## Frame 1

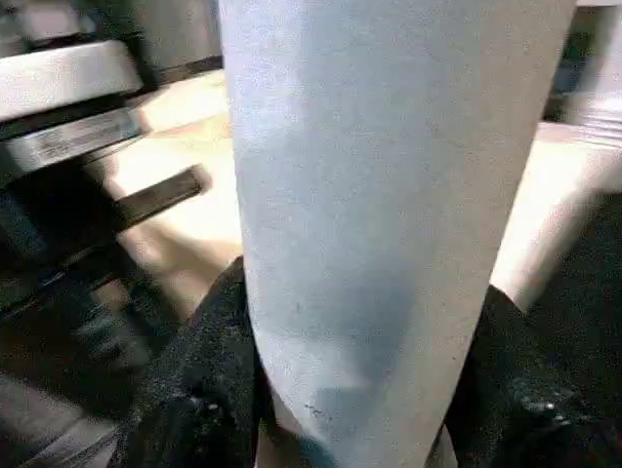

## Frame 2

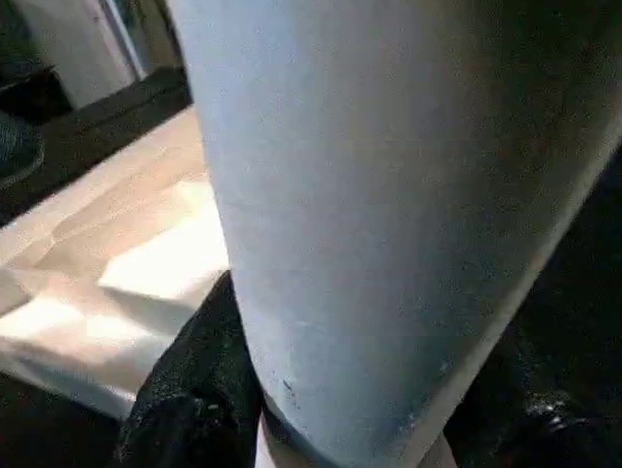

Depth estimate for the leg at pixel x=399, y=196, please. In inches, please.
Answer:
1.7
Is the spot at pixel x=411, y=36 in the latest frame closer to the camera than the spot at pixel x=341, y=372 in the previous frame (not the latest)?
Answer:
yes
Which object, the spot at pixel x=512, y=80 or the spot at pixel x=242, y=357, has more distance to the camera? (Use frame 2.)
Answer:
spot at pixel x=242, y=357
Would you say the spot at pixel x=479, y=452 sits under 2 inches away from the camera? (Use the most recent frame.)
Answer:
no
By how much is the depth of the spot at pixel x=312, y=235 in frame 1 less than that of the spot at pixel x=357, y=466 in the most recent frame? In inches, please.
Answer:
1.0
